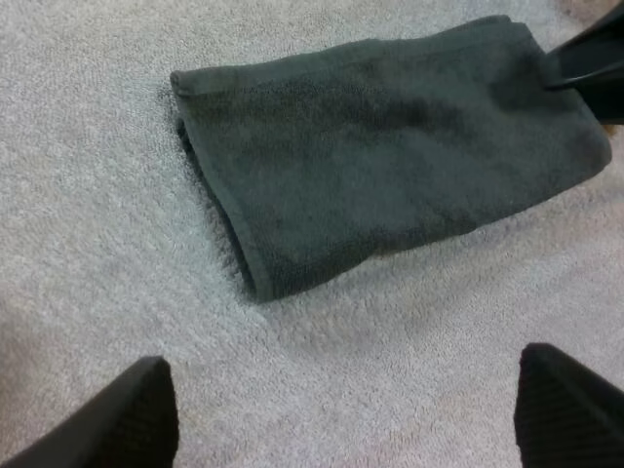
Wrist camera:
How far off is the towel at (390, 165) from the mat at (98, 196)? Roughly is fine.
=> 17 cm
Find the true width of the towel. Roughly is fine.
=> 14 cm
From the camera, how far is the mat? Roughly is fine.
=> 32 cm
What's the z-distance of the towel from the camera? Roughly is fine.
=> 38 cm
